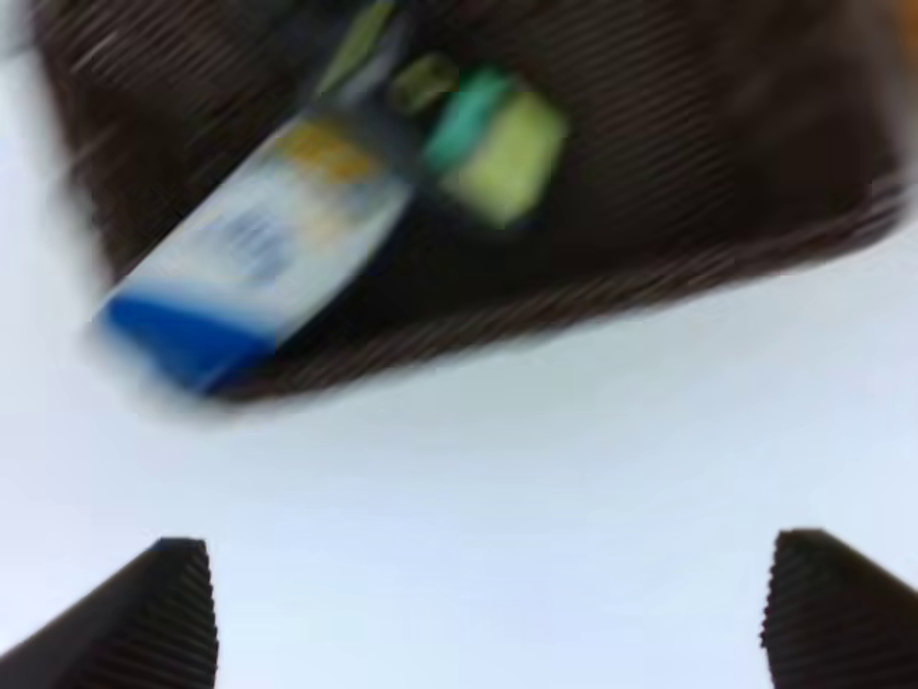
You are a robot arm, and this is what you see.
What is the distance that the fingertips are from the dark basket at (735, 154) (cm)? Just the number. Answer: 32.1
